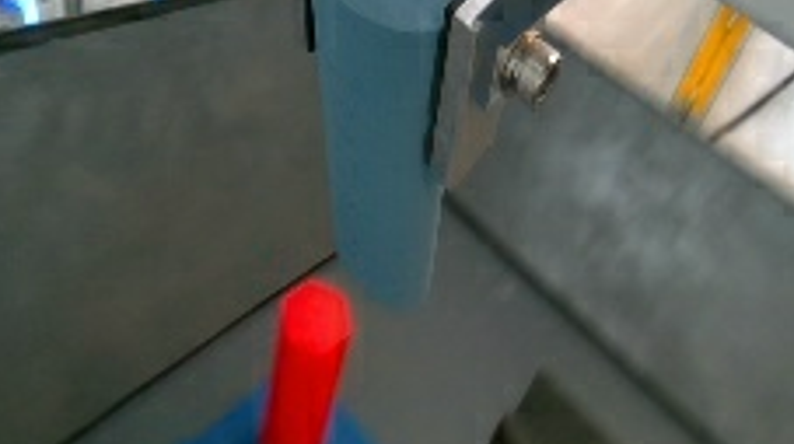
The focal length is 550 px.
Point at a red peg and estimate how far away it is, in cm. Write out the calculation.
Location: (313, 382)
Edge pixels: (274, 374), (338, 390)
Size in the image = √((338 - 274)² + (390 - 374)²) = 66 px
Real size ≈ 3.9 cm
Depth = focal length · real size / size in the image = 550 · 3.9 / 66 = 32.5 cm
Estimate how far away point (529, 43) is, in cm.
11.0
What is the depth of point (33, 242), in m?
0.378
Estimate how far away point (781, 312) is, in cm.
53.3
